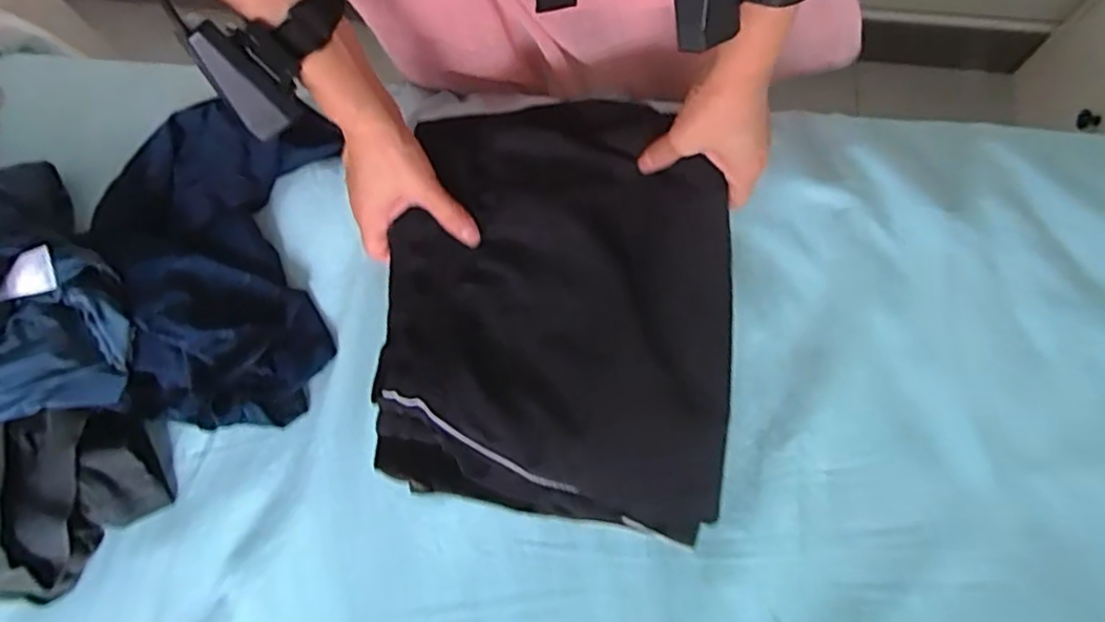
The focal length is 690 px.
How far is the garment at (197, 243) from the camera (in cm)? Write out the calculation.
Edge pixels: (211, 98), (211, 428)
Real size ≈ 25.7 cm
Size in the image = 428 - 98 = 330 px
Depth = focal length · real size / size in the image = 690 · 25.7 / 330 = 53.7 cm
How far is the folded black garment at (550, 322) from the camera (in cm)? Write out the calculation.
Edge pixels: (556, 103), (556, 516)
Real size ≈ 30.4 cm
Size in the image = 516 - 103 = 413 px
Depth = focal length · real size / size in the image = 690 · 30.4 / 413 = 50.8 cm
